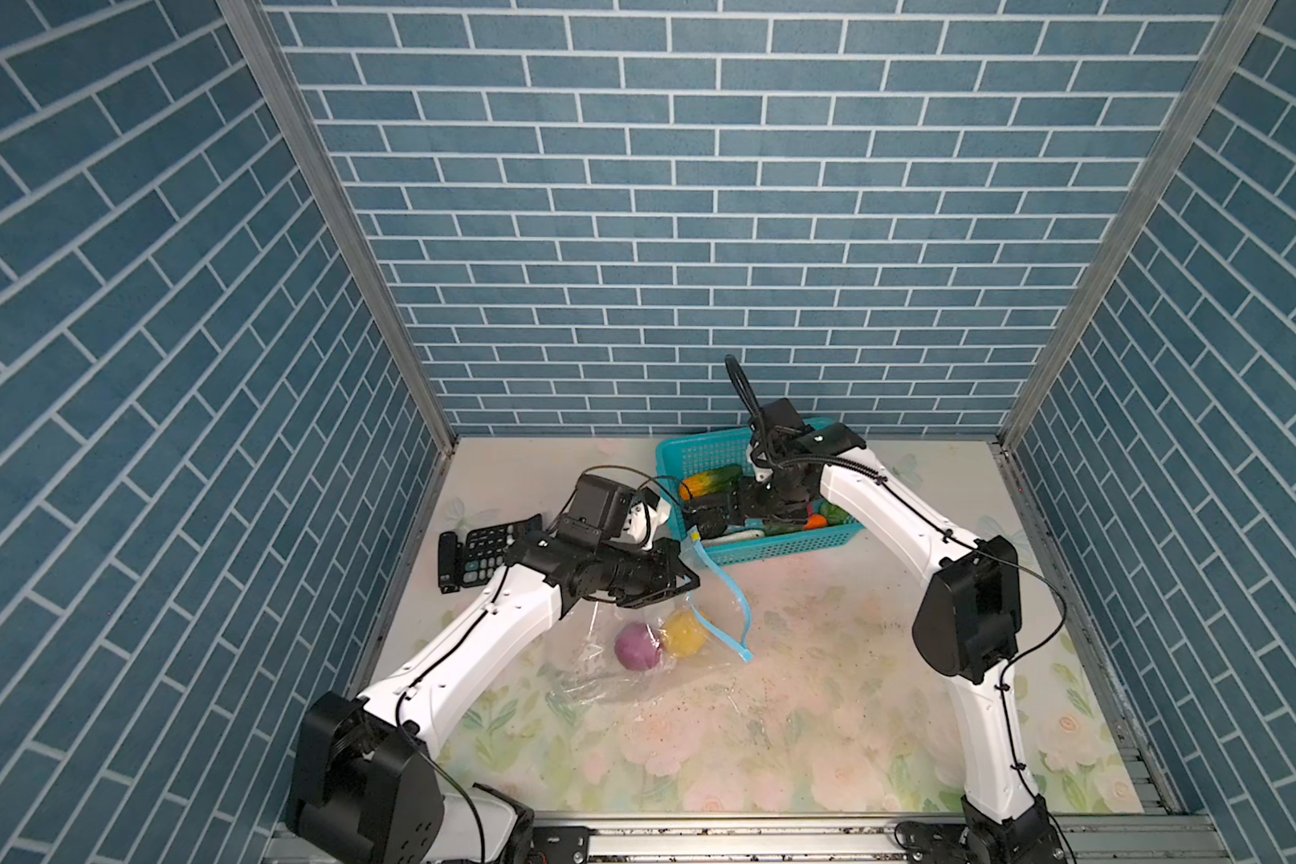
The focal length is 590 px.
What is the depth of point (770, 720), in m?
0.87
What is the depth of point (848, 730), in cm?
86.3
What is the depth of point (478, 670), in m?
0.49
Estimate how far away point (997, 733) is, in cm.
61.4
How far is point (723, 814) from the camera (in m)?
0.80
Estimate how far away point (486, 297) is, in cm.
101.5
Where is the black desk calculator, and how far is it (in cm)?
(481, 544), 104.8 cm
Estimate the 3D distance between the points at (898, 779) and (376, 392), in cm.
103.3
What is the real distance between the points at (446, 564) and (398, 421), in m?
0.30
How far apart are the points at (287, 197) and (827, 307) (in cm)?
81.8
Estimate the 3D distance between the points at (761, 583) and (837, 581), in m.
0.14
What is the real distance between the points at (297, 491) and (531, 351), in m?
0.45
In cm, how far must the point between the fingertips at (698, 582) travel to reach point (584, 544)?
21.2
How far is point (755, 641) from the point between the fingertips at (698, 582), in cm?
21.8
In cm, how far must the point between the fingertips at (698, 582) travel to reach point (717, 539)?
22.8
